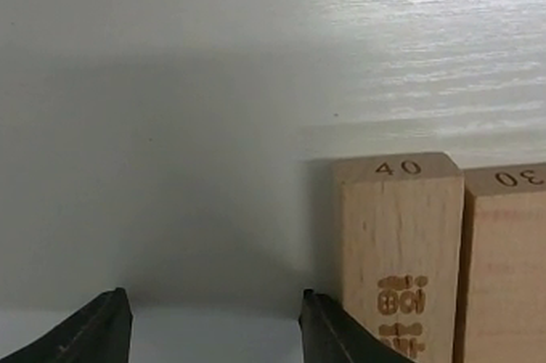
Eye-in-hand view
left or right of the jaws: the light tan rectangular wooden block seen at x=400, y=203 right
